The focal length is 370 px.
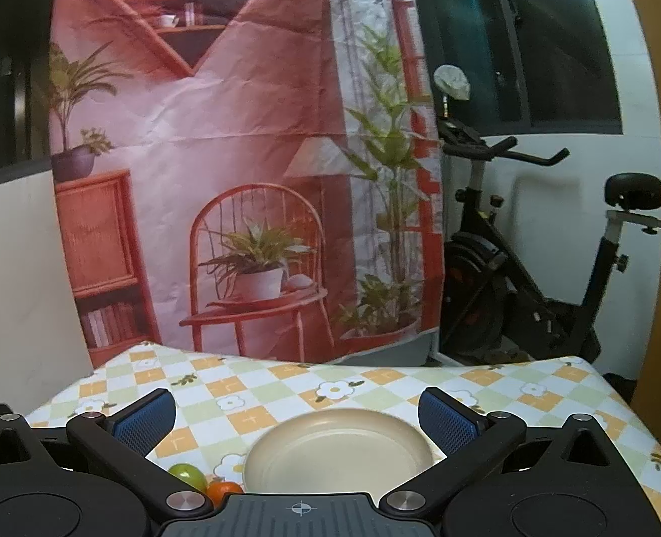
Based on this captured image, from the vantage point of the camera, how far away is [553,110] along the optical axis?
4.255ft

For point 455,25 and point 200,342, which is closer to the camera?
point 200,342

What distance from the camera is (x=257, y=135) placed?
0.994 m

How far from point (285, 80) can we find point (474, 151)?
0.608 meters

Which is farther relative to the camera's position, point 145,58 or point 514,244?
point 514,244

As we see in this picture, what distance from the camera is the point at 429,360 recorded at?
1503 mm

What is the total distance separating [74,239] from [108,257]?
0.103 meters

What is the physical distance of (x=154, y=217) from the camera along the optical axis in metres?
0.891

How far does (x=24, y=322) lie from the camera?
95.2cm

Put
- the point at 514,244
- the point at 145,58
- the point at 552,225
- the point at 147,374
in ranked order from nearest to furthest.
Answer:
the point at 147,374 → the point at 145,58 → the point at 552,225 → the point at 514,244

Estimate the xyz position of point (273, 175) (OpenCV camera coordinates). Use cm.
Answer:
(-15.8, -26.7, 103.6)

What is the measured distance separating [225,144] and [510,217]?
3.943 ft

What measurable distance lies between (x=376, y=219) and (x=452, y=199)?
416 millimetres

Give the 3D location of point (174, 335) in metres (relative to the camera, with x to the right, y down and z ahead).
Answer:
(-0.430, 0.180, 0.962)

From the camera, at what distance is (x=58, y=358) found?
3.346ft

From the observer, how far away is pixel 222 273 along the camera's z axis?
3.307 feet

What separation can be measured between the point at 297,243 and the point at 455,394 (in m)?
0.723

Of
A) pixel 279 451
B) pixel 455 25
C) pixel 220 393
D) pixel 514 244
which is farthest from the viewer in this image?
pixel 455 25

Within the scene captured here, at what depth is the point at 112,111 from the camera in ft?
2.583

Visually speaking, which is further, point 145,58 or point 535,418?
point 145,58

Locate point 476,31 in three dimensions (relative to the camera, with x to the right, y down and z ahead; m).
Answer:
(0.802, -1.276, 1.601)

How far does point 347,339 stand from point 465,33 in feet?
5.732

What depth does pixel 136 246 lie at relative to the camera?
87.6 centimetres
